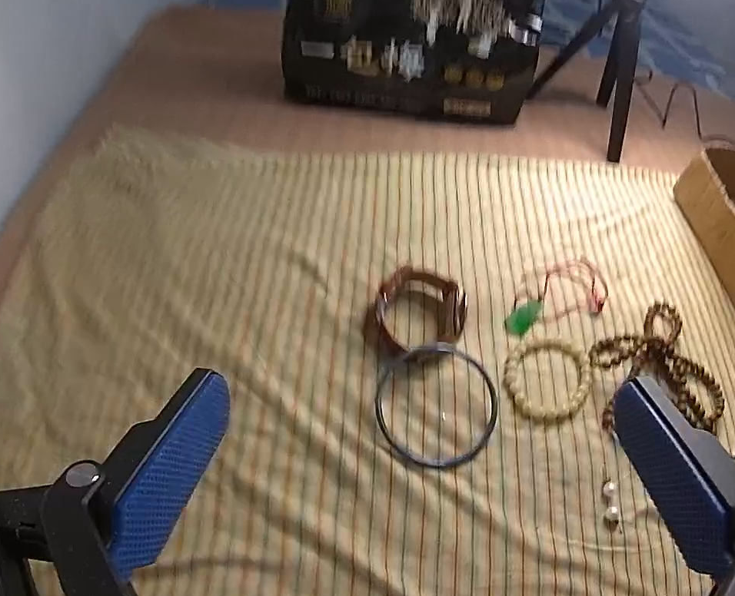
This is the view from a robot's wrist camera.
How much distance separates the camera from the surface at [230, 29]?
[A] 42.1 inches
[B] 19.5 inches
[B]
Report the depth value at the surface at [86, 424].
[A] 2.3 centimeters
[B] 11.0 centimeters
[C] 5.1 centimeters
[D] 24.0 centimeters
[D]
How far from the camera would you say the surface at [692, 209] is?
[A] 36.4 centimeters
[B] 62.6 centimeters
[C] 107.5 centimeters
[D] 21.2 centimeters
[A]
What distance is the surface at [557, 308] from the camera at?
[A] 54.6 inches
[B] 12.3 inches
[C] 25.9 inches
[B]
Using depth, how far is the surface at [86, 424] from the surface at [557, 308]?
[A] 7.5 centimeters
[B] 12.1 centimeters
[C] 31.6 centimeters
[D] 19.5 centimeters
[C]
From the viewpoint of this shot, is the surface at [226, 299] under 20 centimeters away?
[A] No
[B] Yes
[A]
